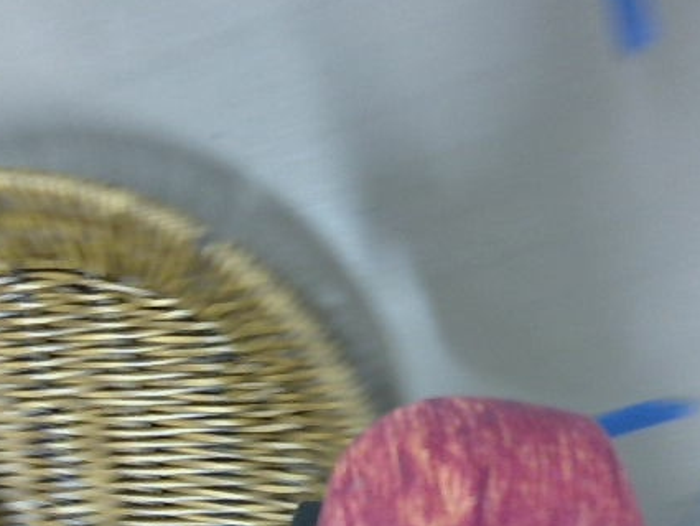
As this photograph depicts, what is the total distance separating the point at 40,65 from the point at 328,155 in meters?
0.098

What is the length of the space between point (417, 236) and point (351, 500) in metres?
0.142

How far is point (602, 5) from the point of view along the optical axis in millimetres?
235

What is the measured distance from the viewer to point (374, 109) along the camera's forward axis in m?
0.248

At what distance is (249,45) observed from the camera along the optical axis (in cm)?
24.9

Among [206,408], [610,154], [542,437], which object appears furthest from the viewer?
[206,408]

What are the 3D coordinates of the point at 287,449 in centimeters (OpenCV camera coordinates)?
(-2.2, 6.6, 27.1)

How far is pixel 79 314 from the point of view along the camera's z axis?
0.888 ft

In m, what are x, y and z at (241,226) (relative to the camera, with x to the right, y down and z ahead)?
(-0.036, -0.012, 0.260)

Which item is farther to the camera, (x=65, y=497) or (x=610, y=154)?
(x=65, y=497)

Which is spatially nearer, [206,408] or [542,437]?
[542,437]

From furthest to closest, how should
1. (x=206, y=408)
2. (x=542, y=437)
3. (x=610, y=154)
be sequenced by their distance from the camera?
(x=206, y=408), (x=610, y=154), (x=542, y=437)

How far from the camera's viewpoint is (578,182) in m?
0.247

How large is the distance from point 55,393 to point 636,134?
21.8 centimetres

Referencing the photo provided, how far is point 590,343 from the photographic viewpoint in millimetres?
258

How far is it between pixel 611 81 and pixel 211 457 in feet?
0.612

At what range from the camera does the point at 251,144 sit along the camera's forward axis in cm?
25.4

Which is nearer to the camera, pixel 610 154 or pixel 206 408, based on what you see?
pixel 610 154

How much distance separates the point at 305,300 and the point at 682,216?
12.7 centimetres

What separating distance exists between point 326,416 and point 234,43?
127 millimetres

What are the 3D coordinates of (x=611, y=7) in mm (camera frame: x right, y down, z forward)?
(80, -78, 235)

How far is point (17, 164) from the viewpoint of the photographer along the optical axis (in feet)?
0.872

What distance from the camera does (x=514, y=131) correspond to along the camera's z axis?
0.805ft
